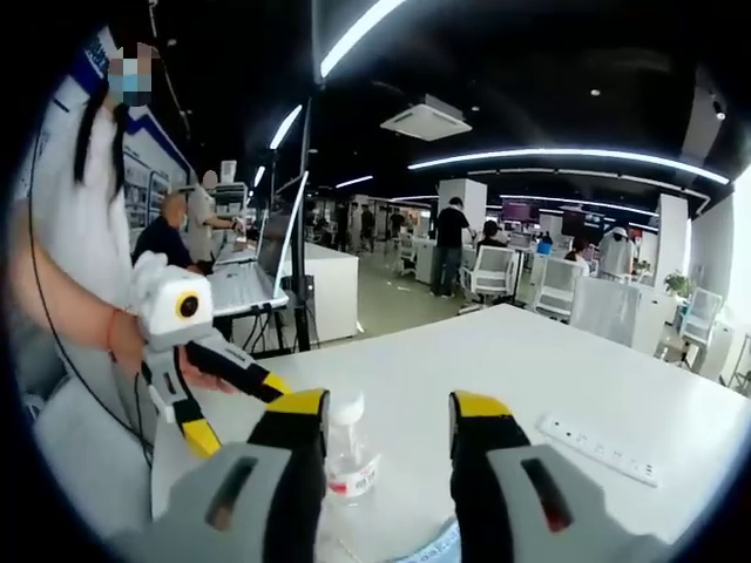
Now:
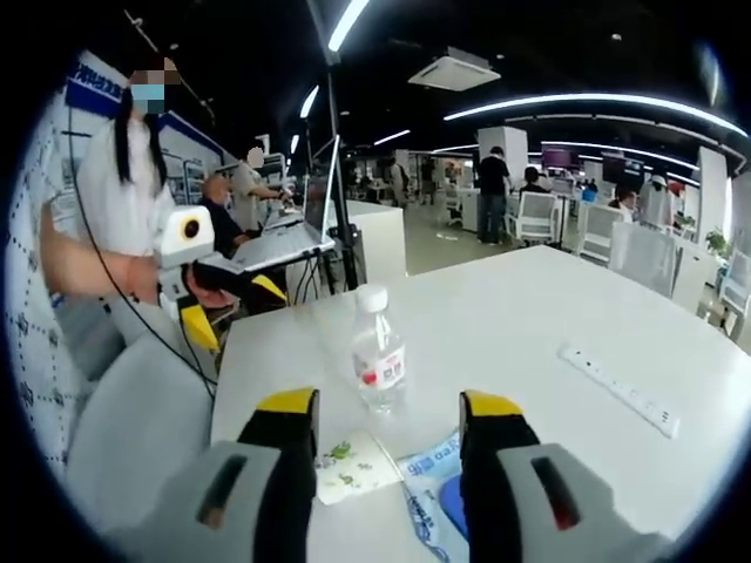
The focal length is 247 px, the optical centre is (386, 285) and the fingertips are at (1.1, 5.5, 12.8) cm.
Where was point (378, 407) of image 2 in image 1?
[345, 507]
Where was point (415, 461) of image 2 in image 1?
out of view
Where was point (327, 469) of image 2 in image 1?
out of view
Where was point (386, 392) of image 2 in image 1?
[357, 497]
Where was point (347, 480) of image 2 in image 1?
out of view
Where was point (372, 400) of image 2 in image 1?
[339, 503]
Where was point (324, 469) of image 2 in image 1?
out of view
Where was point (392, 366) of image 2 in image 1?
[366, 476]
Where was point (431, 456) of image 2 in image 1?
[415, 560]
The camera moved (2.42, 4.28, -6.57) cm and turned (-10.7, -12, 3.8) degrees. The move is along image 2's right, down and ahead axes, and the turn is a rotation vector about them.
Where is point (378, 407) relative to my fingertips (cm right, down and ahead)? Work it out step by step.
Same point in image 1: (345, 507)
Lens distortion: too large to triangulate
Depth by eye ~ 28.9 cm
Right of the camera ~ -1.0 cm
Down from the camera ~ 15.7 cm
Offset = (right, down, depth) - fingertips = (-1.0, 15.7, 28.9) - (1.1, 5.5, 12.8) = (-2.1, 10.2, 16.1) cm
Between the fingers? no
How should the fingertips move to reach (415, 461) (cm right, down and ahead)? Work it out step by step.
Same point in image 1: out of view, so can't triangulate
Depth by eye ~ 21.3 cm
Right of the camera ~ 3.1 cm
Down from the camera ~ 18.9 cm
Offset = (right, down, depth) - fingertips = (3.1, 18.9, 21.3) - (1.1, 5.5, 12.8) = (2.0, 13.4, 8.5) cm
Between the fingers? no
